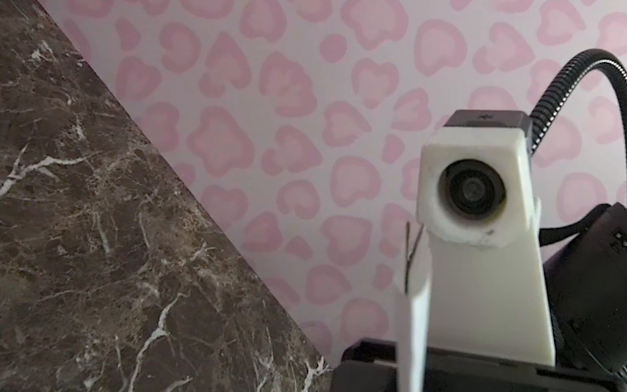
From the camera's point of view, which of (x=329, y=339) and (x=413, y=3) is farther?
(x=329, y=339)

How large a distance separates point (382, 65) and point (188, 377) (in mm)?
406

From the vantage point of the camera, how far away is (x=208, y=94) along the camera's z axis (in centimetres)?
70.4

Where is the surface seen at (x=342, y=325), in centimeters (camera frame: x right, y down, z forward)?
(4.9, 17.3, 76.4)

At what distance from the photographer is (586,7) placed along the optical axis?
1.986ft

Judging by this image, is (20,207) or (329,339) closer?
(20,207)

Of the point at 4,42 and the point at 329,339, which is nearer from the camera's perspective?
the point at 4,42

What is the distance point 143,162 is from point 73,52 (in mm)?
144

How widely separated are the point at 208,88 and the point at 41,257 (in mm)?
326

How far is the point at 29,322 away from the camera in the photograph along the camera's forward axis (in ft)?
1.298

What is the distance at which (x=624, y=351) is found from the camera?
0.214m

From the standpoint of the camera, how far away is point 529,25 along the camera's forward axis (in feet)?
2.040

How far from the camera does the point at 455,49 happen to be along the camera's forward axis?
0.644 m

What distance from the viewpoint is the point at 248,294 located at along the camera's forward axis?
0.644 m

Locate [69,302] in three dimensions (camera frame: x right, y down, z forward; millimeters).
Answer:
(-177, 72, 433)

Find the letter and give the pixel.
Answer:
[417, 365]

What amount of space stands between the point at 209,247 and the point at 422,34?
0.362m

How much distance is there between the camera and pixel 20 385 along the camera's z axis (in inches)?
14.42
